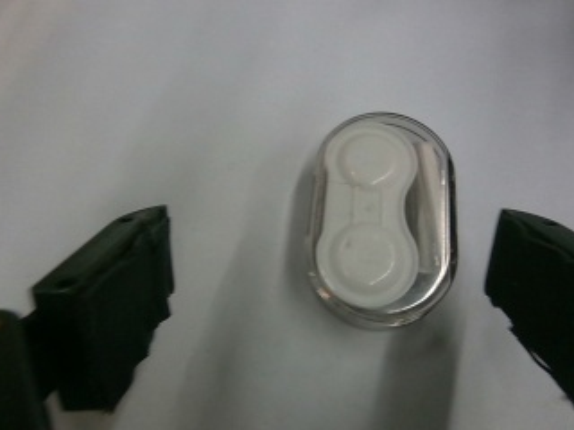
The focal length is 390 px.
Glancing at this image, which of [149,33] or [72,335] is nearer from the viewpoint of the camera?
[72,335]

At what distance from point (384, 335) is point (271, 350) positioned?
33mm

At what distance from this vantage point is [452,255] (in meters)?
0.11

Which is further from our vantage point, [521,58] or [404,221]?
[521,58]

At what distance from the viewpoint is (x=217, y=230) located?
126mm

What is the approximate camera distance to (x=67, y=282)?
0.06 metres

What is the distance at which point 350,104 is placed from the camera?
144 millimetres

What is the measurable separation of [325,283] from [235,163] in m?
0.06

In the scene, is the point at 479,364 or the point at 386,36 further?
the point at 386,36

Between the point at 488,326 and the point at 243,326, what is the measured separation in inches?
2.82

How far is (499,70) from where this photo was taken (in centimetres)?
14.8

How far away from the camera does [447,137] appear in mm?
137

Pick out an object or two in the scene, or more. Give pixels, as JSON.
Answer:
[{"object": "small clear oval case", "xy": [381, 219]}]

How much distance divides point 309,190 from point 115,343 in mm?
79

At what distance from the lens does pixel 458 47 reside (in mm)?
153

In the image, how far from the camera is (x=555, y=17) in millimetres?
158

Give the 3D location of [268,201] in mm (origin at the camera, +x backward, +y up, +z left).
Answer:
(-130, 4, 6)

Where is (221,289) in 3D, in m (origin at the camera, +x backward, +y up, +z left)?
(-0.119, -0.023, 0.020)
